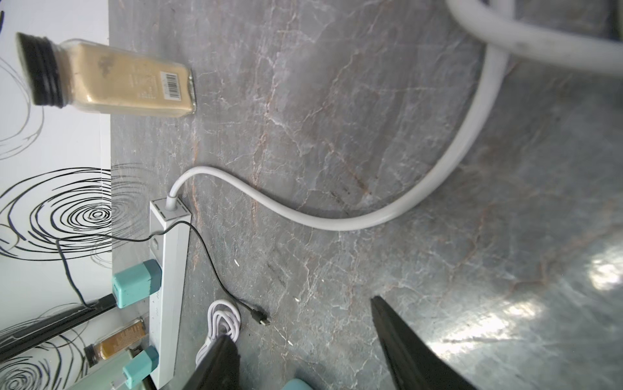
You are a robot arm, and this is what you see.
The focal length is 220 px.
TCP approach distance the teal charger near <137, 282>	14.9 centimeters
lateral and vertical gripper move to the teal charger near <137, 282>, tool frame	left 23.0 centimeters, then down 14.1 centimeters
